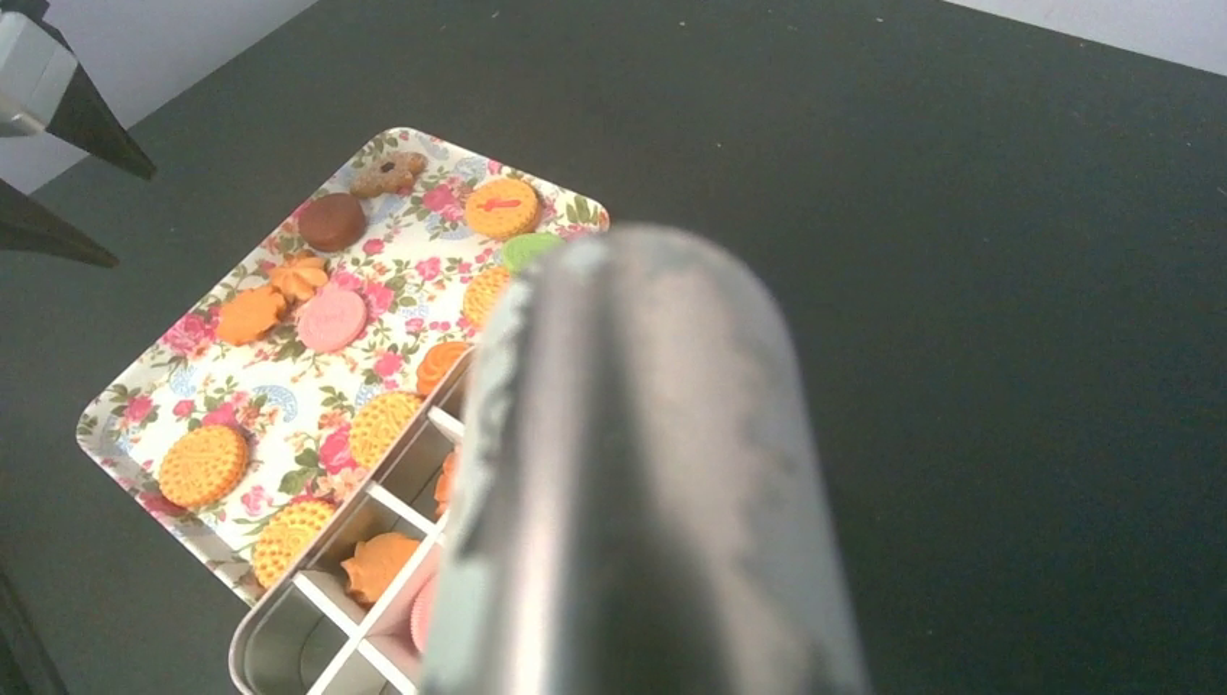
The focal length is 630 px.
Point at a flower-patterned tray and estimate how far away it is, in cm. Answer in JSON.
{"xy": [266, 387], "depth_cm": 38.1}
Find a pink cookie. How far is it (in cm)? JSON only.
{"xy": [330, 314], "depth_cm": 39.8}
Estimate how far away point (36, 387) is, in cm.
41.0
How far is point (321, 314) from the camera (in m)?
0.40
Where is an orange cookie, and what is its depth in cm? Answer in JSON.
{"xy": [201, 469], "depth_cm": 34.6}
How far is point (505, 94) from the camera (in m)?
0.50
